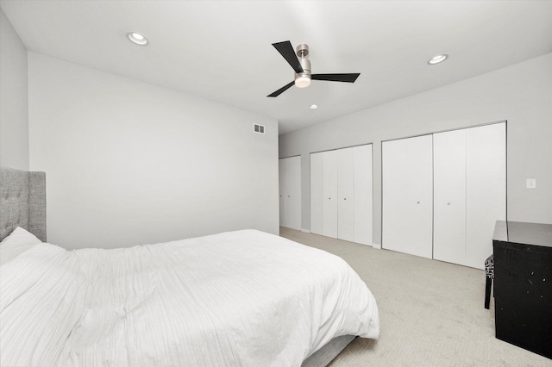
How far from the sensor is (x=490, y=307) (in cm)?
196

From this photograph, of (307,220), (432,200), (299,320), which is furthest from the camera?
(307,220)

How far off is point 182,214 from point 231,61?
2.22m

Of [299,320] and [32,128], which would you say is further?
[32,128]

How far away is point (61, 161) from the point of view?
90.5 inches

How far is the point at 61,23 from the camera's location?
1820 mm

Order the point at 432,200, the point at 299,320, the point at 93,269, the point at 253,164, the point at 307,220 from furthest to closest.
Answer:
1. the point at 307,220
2. the point at 253,164
3. the point at 432,200
4. the point at 93,269
5. the point at 299,320

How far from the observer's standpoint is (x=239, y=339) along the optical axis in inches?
36.0

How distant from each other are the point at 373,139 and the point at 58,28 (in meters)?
4.32

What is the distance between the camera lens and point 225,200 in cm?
359

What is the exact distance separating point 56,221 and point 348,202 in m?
4.41

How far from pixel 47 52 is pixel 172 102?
4.12 ft

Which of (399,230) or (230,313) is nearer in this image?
(230,313)

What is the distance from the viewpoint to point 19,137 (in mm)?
1936

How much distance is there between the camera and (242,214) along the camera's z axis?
3.80 metres

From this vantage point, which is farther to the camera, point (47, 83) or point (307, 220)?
point (307, 220)

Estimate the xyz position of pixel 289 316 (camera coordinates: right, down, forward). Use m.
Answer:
(0.07, 0.71, 1.09)

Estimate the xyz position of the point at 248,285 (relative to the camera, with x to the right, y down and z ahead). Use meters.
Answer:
(-0.15, 0.58, 1.17)

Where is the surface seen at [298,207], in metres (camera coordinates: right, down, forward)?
(0.60, 0.62, 5.36)

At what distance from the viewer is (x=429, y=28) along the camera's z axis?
6.20ft

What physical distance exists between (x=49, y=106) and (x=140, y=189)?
1.24 meters

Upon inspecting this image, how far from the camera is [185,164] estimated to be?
316cm

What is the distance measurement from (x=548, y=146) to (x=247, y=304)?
3620mm
